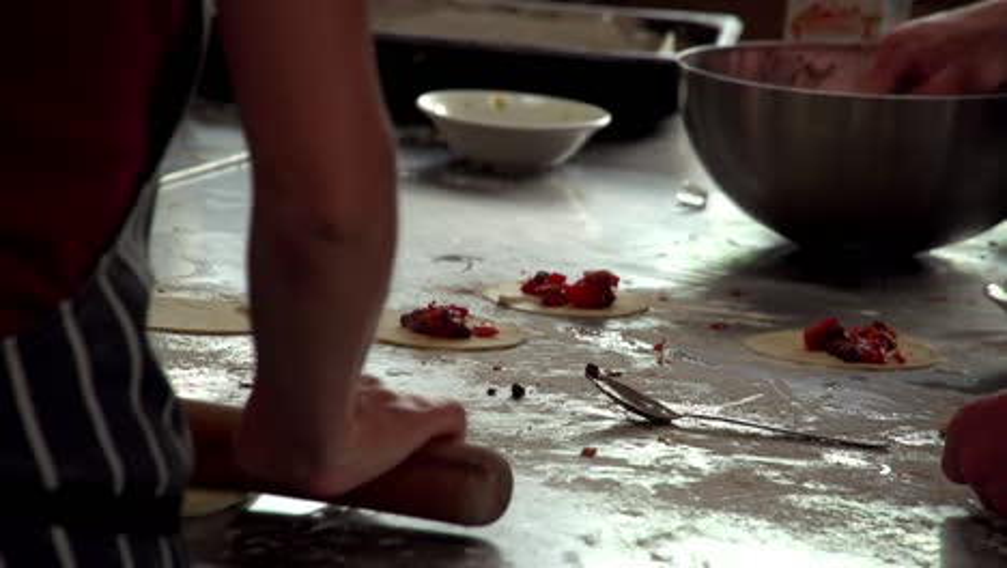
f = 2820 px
The distance from the camera to the white ceramic bowl @ (513,125) comes out to 2.45 m.
The chopped tomato pile @ (855,343) is at a depth of 1.93 m.
The camera is separated from the flattened dough round @ (818,358) by 1.93 m.
The distance from the camera to pixel (168,218) is 2.19 m.
From the lens, the metal spoon @ (672,416) is about 1.76 m away.
Relative to the camera, pixel (616,237) is deeper than pixel (338,136) by 1.00 m.
Between the flattened dough round @ (818,358) and the chopped tomato pile @ (855,343), the distance is 0.03 m.
